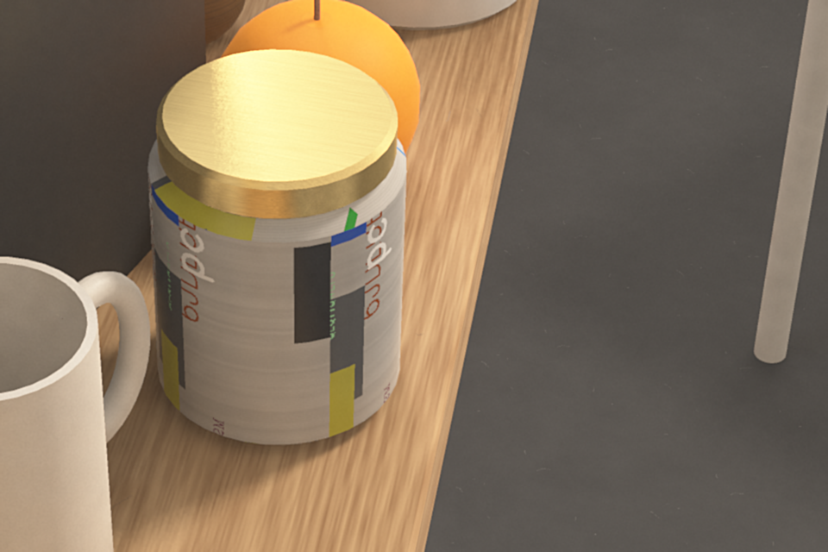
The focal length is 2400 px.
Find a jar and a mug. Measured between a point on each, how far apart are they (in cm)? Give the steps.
Jar: pixel (278, 246), depth: about 75.4 cm
Mug: pixel (62, 404), depth: about 69.9 cm
Difference in the image plane: about 7.6 cm
Depth difference = 75.4 - 69.9 = 5.5 cm
Distance = sqrt(difference in the image plane^2 + depth difference^2) = sqrt(7.6^2 + 5.5^2) = 9.4 cm
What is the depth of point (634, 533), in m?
1.93
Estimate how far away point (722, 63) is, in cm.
246.0
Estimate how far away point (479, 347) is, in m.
2.10
